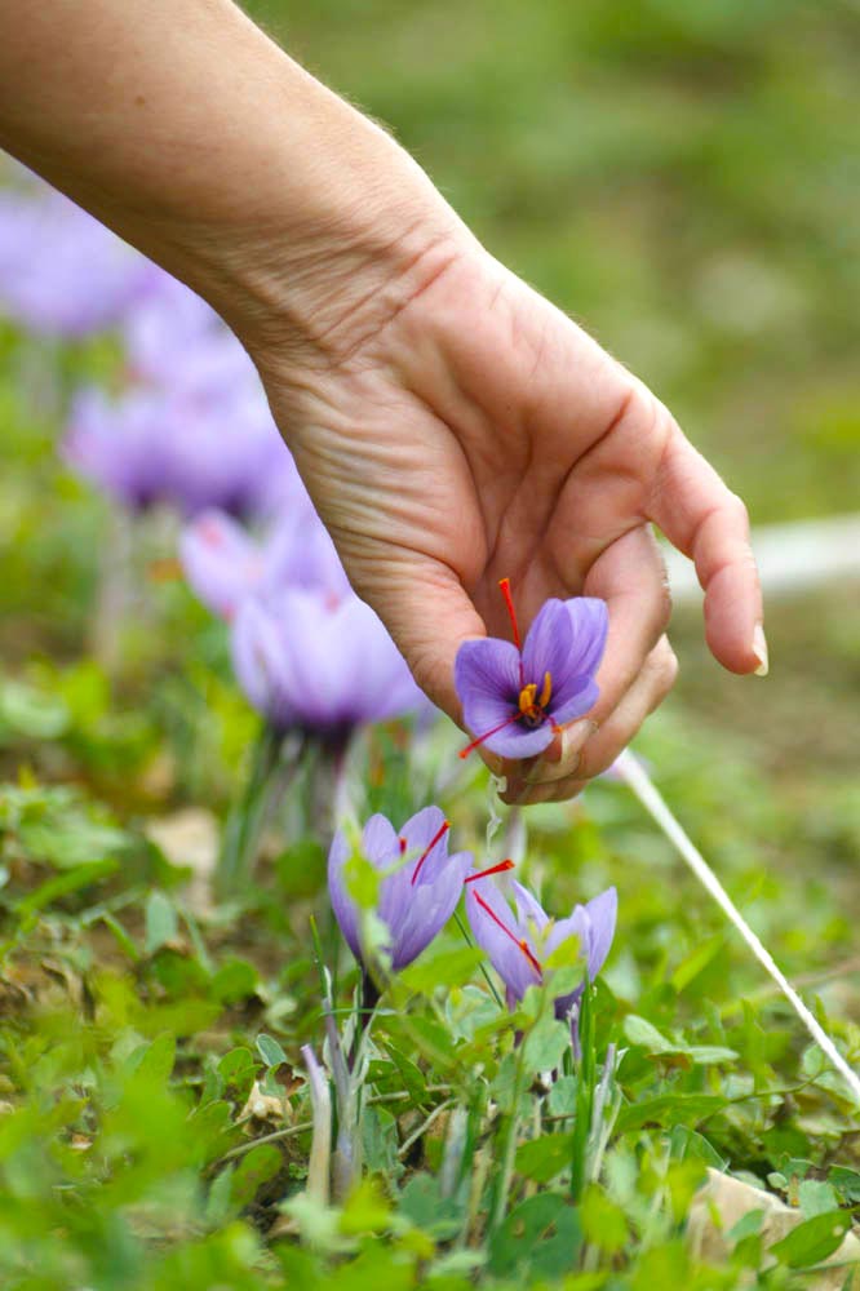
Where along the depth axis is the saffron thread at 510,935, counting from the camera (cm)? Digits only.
57.0
